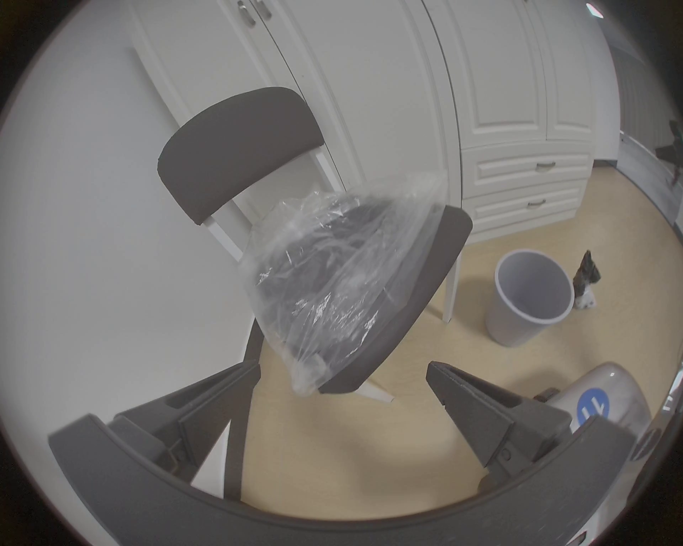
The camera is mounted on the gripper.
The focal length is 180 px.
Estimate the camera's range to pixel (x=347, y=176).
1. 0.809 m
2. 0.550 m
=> 2
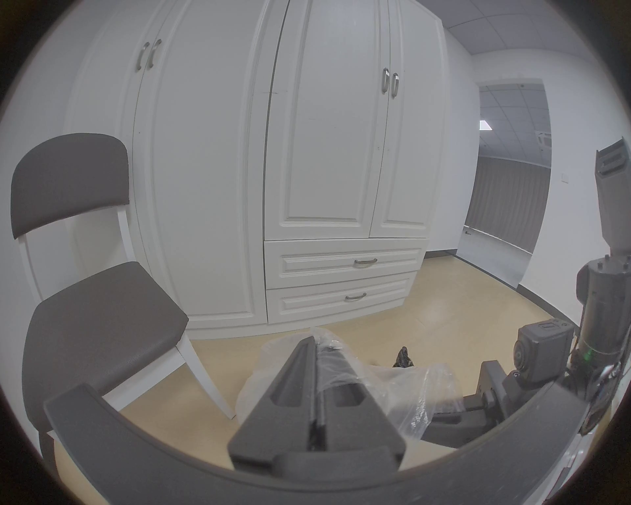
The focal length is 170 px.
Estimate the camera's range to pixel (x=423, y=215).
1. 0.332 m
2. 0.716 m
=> 2
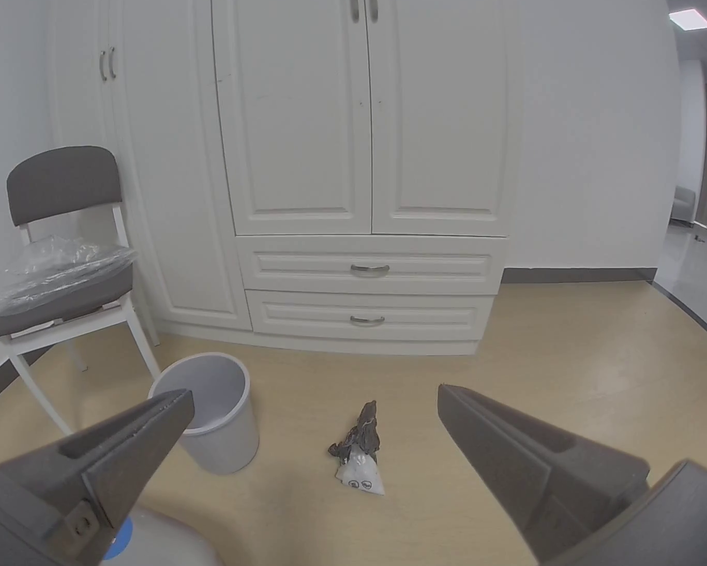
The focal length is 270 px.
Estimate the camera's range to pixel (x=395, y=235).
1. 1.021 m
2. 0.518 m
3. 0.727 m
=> 3
